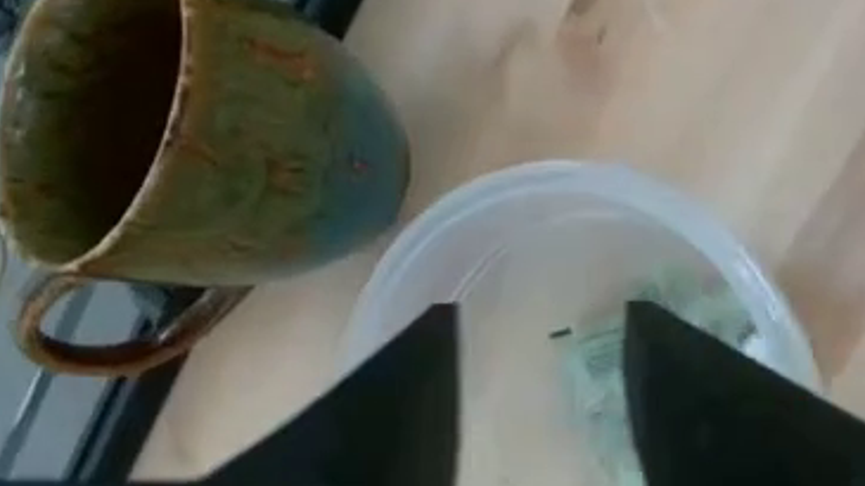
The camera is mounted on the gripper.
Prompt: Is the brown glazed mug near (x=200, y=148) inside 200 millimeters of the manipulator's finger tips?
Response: Yep

